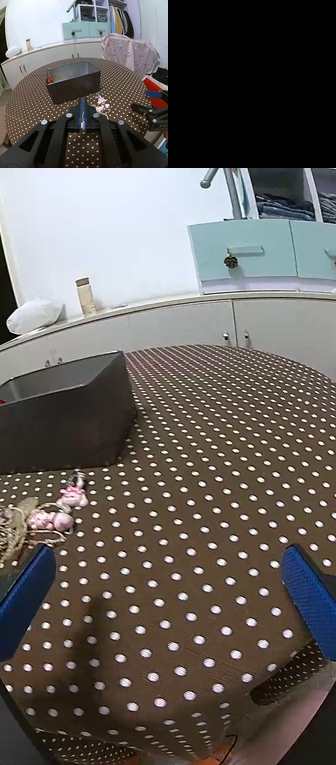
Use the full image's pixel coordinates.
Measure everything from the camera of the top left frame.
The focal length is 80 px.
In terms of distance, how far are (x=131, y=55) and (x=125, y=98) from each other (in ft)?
2.197

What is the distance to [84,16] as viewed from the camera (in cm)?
81.0

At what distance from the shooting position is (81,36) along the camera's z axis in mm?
961

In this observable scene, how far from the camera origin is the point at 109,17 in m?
0.878

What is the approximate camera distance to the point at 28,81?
0.307m

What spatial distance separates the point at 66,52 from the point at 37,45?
673 mm

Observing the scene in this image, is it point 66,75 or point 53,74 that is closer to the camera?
point 53,74

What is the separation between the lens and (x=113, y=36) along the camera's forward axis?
0.887 meters

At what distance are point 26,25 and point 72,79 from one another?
1514 mm

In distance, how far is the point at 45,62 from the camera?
2.962 ft

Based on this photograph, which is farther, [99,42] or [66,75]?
[99,42]

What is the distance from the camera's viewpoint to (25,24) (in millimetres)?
784

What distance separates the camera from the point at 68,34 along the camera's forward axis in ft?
2.903

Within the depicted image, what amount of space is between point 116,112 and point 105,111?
2.9cm

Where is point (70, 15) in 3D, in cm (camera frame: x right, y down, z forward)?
(-22.5, -116.2, 98.2)

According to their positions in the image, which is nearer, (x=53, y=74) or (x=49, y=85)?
(x=49, y=85)

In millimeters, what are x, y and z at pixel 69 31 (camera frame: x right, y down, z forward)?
(-186, -683, 865)

